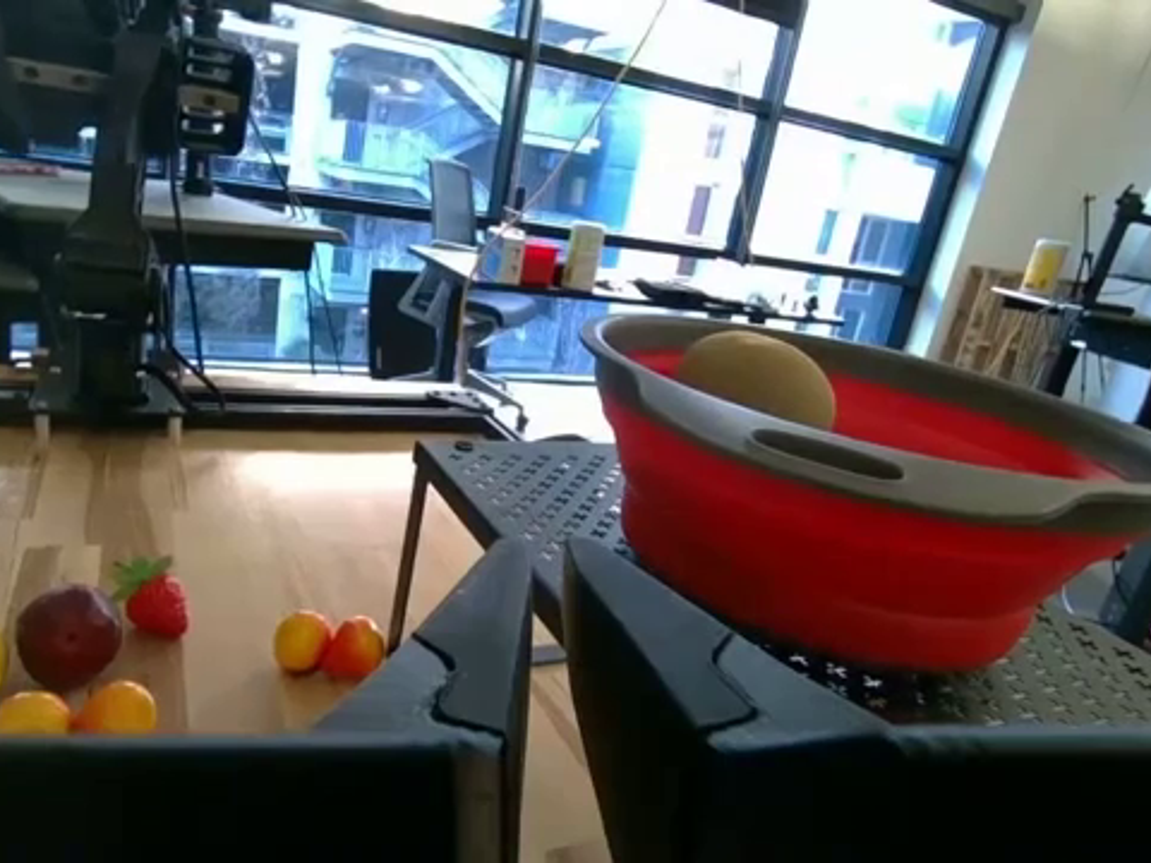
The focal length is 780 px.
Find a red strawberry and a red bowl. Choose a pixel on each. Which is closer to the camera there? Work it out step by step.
Red strawberry: pixel (149, 588), depth ≈ 42.3 cm
Red bowl: pixel (876, 538), depth ≈ 19.4 cm
Compare the depths: 19.4 < 42.3
Answer: red bowl
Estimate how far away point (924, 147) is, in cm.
411.8
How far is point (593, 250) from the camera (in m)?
2.659
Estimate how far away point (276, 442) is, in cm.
73.3
